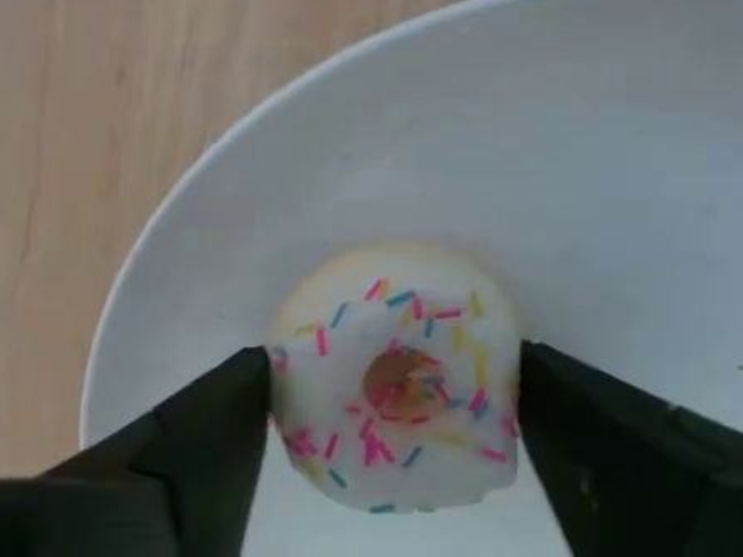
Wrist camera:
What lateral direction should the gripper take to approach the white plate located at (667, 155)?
Right
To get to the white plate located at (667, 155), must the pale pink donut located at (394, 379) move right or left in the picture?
Right
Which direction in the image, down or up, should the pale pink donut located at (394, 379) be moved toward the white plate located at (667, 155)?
Up
